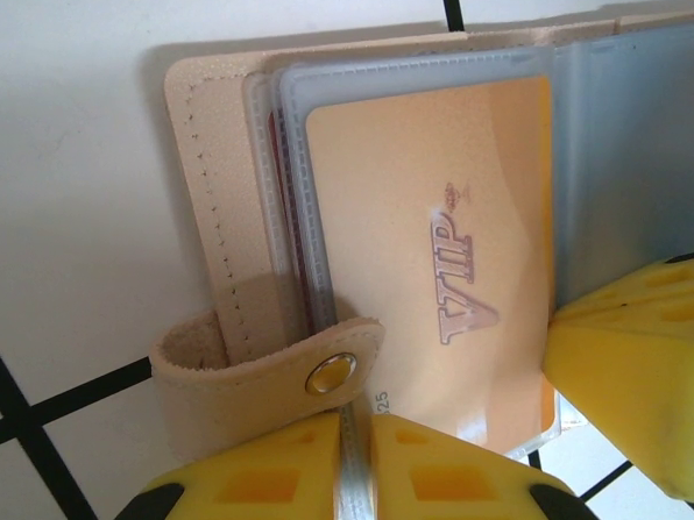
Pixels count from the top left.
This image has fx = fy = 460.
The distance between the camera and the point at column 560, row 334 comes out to 10 cm.
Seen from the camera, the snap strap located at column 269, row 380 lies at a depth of 7 cm.
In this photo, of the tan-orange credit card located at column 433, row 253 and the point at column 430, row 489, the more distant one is the tan-orange credit card located at column 433, row 253.
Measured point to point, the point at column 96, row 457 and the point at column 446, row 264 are 7 cm apart.
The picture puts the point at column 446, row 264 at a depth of 9 cm.
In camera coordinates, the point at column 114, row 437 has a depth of 8 cm.
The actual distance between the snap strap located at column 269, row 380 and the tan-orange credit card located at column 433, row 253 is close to 4 cm.
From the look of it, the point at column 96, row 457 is 8 cm from the camera.
